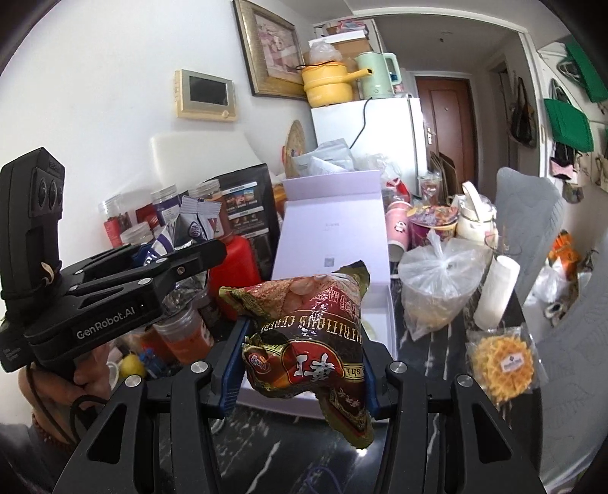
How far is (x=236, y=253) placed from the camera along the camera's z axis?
40.3 cm

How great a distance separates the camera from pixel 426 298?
304mm

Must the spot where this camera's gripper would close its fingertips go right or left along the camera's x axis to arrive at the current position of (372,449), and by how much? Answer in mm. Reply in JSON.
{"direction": "right", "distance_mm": 86}

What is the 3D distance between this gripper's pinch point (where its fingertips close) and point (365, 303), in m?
0.311

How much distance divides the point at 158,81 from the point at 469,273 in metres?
0.789

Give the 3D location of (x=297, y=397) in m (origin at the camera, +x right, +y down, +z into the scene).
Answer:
(-0.002, 0.158, 0.237)

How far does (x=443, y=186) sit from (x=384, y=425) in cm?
79.0

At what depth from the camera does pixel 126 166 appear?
15.06 inches

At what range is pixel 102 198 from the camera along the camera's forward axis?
1.127ft

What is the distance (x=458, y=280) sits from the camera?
0.294m

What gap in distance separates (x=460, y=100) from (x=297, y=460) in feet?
13.654

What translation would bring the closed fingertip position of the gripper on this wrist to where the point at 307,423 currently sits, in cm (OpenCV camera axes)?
(1.0, 17.7, 12.4)

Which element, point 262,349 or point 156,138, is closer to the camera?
point 262,349

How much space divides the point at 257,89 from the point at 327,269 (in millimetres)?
702

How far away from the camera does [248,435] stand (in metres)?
0.244

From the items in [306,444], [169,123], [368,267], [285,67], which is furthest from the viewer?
[285,67]

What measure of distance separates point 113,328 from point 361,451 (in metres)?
0.282

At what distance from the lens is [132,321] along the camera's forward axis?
85mm

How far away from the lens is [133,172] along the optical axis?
0.400m

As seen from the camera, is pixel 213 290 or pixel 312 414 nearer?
pixel 312 414

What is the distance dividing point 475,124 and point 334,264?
3743 millimetres

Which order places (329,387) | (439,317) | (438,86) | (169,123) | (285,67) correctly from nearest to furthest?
(329,387) < (439,317) < (169,123) < (285,67) < (438,86)

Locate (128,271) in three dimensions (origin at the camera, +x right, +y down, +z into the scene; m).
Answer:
(-0.093, 0.007, 0.103)

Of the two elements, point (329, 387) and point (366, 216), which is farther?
point (366, 216)

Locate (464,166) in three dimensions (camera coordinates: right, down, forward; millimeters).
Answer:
(2628, -1481, 2832)

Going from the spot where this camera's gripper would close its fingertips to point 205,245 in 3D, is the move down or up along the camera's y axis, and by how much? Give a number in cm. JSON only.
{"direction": "up", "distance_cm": 4.6}

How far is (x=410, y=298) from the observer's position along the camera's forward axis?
1.101 feet
